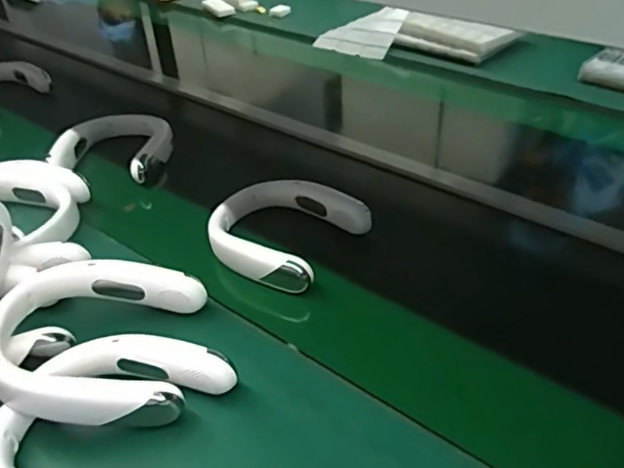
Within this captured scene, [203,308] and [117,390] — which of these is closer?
[117,390]

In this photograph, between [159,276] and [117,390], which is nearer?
[117,390]

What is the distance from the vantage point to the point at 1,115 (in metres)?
1.293

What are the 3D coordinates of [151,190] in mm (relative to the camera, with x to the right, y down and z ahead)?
(-305, -82, 1081)

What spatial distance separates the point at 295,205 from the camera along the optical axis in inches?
36.73

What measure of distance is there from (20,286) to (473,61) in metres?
1.193

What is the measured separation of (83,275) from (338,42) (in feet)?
3.839

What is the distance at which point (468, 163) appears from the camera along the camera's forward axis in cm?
190.5

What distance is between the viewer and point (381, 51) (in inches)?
60.30

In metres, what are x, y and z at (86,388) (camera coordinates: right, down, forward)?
(-0.220, 0.152, 0.558)

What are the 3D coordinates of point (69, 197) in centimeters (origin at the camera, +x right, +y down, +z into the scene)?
(-38.0, -5.8, 90.2)

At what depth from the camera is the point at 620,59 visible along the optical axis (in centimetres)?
130.3

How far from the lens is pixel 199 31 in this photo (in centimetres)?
212.0

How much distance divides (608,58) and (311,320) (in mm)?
1049

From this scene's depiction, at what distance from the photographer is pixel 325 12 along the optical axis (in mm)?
1791

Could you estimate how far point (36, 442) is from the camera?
58.1cm

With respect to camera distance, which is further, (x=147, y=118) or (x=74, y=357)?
(x=147, y=118)

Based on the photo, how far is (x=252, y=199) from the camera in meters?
0.924

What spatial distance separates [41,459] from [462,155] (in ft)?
5.408

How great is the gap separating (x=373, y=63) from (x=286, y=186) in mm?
806

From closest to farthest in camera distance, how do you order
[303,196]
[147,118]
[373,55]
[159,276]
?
[159,276], [303,196], [147,118], [373,55]

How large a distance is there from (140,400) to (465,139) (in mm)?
1580

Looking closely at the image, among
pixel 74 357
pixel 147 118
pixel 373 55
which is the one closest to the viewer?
pixel 74 357
